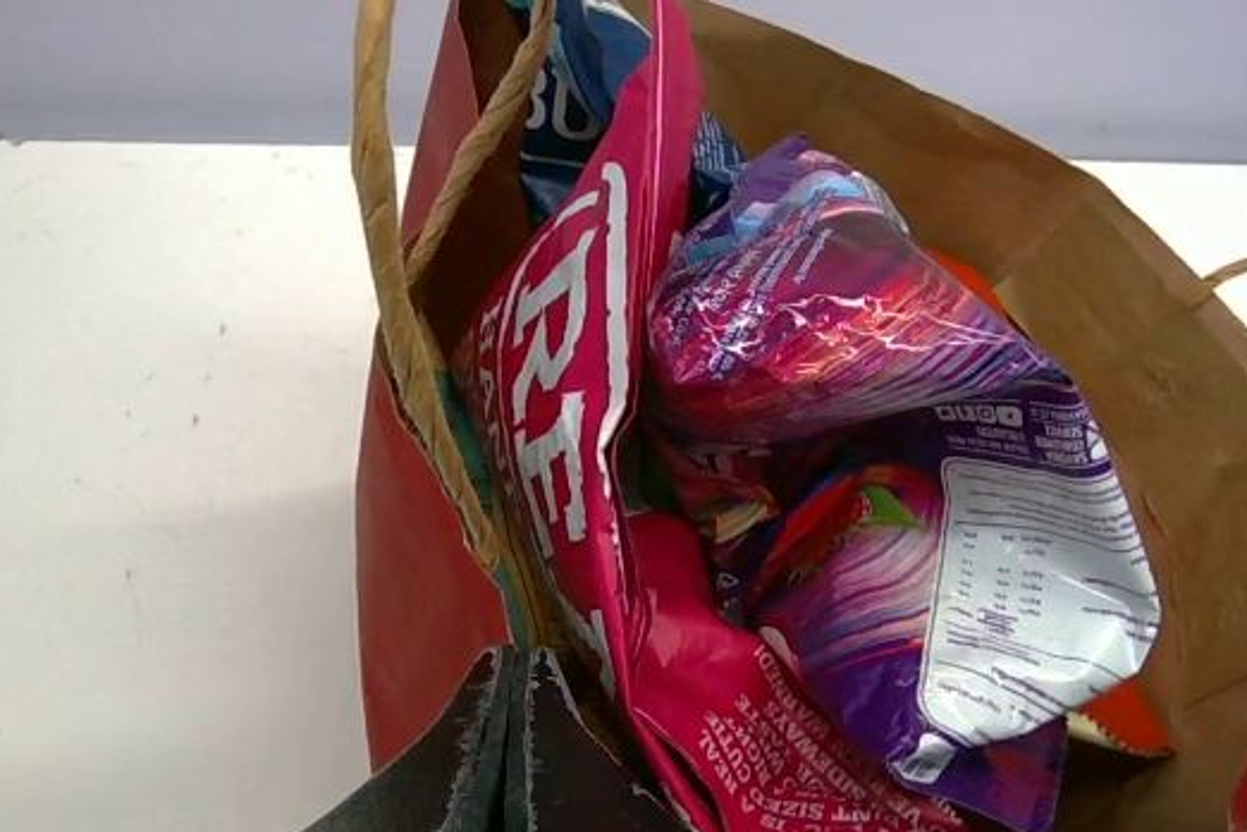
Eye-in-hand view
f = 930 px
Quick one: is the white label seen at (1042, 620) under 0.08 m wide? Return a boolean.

True

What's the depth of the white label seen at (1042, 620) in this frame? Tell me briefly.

Somewhere near 0.154 m.

